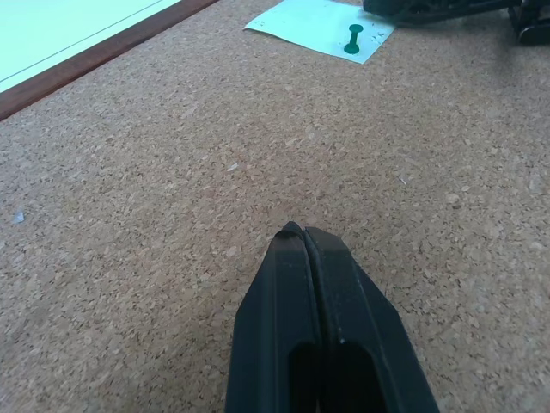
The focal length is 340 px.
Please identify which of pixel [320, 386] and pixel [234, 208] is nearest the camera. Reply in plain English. Depth-wise, of pixel [320, 386] and pixel [234, 208], the nearer is pixel [320, 386].
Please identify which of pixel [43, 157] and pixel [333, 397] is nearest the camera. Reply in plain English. Depth-wise, of pixel [43, 157] and pixel [333, 397], the nearer is pixel [333, 397].
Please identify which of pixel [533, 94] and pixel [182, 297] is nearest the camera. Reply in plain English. Depth-wise, of pixel [533, 94] and pixel [182, 297], the nearer is pixel [182, 297].
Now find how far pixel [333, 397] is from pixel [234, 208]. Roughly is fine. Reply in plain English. A string stretched from pixel [234, 208] to pixel [333, 397] would measure 7 cm.
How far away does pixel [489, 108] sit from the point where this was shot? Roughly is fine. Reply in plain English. Pixel [489, 108] is at a depth of 14 cm.
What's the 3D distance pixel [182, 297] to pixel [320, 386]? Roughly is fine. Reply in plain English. The distance from pixel [182, 297] to pixel [320, 386] is 5 cm.
